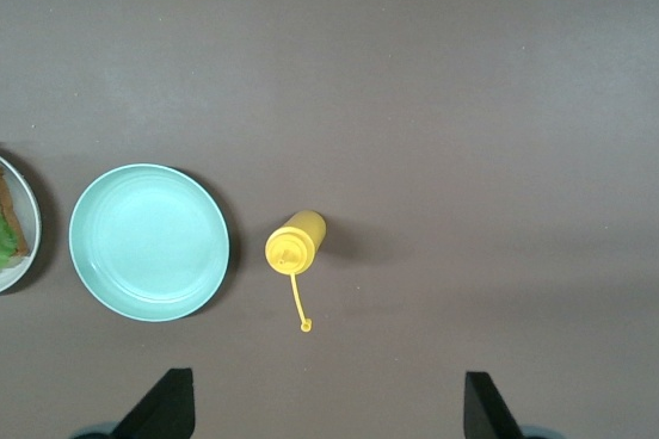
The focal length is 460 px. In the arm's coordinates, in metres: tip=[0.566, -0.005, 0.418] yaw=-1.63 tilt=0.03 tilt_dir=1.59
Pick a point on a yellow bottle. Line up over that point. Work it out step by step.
Yellow bottle: at (293, 246)
Going straight down, the gripper lands at: (360, 221)
Error right in the image ≈ -0.059 m
Error up in the image ≈ -0.001 m
Image right, in the arm's axes = (cos(yaw), sin(yaw)) = (cos(-1.63), sin(-1.63)) = (-0.059, -0.998)
Image up, in the arm's axes = (-sin(yaw), cos(yaw)) = (0.998, -0.059)
Move = error right × image right + error up × image up = -0.059 × (-0.059, -0.998) + (-0.001) × (0.998, -0.059) = (0.002, 0.059) m
Goal = tip + move = (0.566, -0.005) + (0.002, 0.059) = (0.568, 0.054) m
Length of the move = √(0.002² + 0.059²) = 0.059 m
Lined up before moving (within 0.02 m)? 0.059 ≥ 0.02, so no
